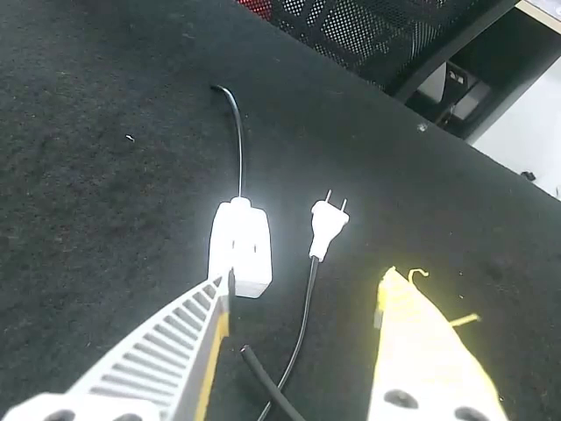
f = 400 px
Measured from the camera, the loose white two-prong plug at (x=328, y=227) is 10.2 inches away.
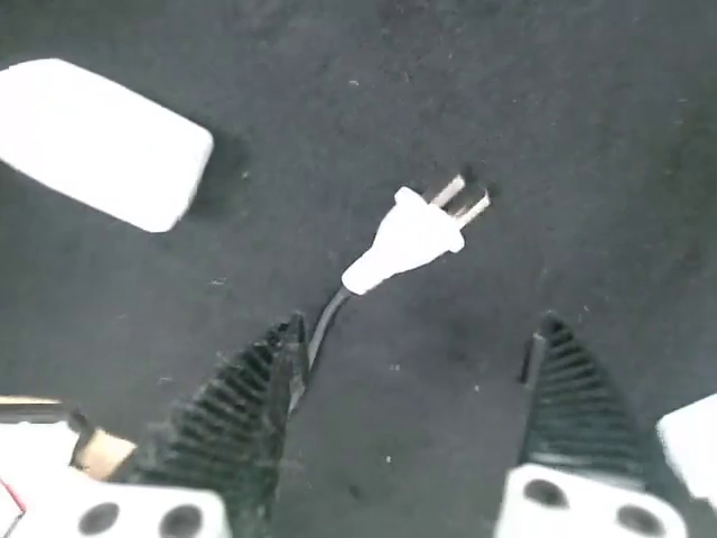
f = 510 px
Measured from the camera, the white plug at (x=416, y=232) is 6.2 inches away.
